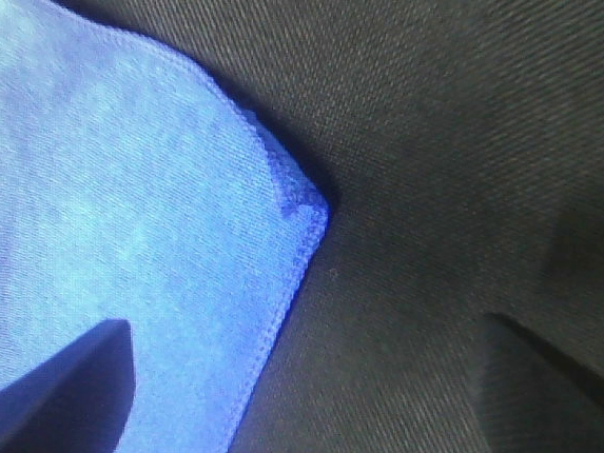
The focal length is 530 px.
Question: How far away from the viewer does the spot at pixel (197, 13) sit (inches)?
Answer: Around 6.6 inches.

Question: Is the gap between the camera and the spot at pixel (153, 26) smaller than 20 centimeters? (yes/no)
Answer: Yes.

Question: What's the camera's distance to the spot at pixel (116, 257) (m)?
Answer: Around 0.197 meters.

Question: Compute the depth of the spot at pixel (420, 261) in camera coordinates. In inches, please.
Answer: Around 6.2 inches.

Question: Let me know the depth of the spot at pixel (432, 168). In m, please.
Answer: Around 0.151 meters.

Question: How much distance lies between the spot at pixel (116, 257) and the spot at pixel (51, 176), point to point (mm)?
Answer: Around 41 millimeters.

